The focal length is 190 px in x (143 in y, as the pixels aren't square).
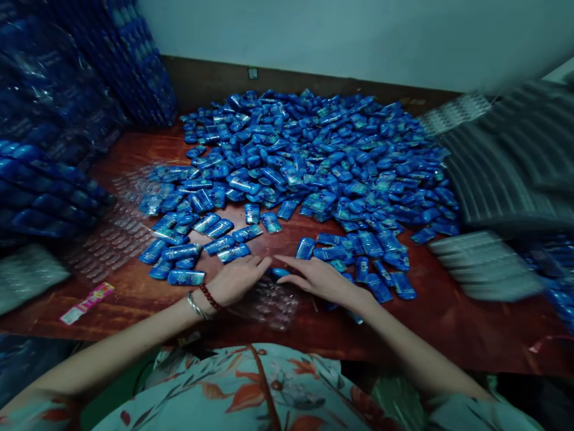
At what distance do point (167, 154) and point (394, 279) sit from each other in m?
0.742

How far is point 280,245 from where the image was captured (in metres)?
0.448

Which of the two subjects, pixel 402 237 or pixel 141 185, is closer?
pixel 141 185

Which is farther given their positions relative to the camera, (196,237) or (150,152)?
(150,152)

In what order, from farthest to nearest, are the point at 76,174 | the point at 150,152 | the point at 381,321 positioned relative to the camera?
1. the point at 150,152
2. the point at 76,174
3. the point at 381,321

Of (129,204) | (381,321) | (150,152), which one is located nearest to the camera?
(381,321)

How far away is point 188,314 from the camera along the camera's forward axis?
9.76 inches

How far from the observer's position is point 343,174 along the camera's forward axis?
49.9 cm

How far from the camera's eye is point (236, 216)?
18.36 inches

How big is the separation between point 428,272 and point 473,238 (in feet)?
0.459

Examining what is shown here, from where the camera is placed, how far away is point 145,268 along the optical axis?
14.34 inches

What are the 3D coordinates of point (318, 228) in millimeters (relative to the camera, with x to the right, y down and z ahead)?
(76, 43, 494)

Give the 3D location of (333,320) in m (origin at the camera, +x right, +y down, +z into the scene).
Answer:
(0.090, 0.277, 0.394)

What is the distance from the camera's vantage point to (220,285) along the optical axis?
11.07 inches

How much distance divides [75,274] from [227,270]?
1.106 ft

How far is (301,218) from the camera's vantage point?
19.84 inches

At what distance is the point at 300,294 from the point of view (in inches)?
15.83

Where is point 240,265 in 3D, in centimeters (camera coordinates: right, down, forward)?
(-8.0, 11.1, 31.0)

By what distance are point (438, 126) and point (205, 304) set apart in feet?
3.077

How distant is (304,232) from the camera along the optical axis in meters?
0.479

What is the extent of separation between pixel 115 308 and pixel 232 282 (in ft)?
0.863

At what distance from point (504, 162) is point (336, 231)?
1.360 ft
